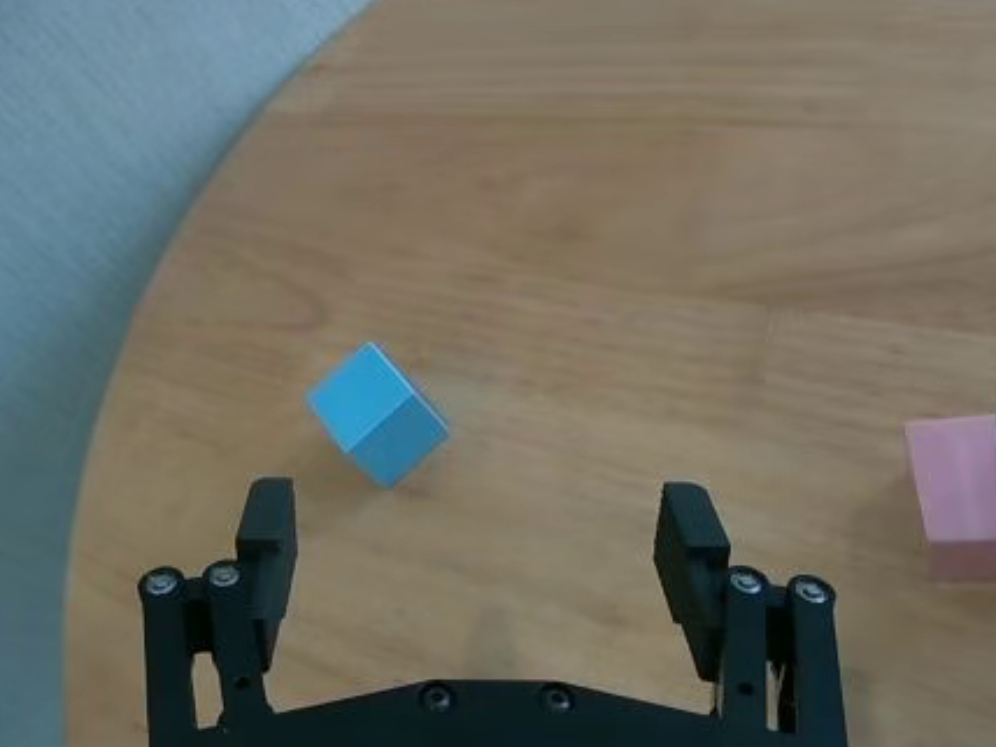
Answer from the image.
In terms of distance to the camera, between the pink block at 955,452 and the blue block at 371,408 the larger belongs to the blue block.
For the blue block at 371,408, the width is 4.1 centimeters.
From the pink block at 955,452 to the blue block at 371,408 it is 16.4 centimeters.
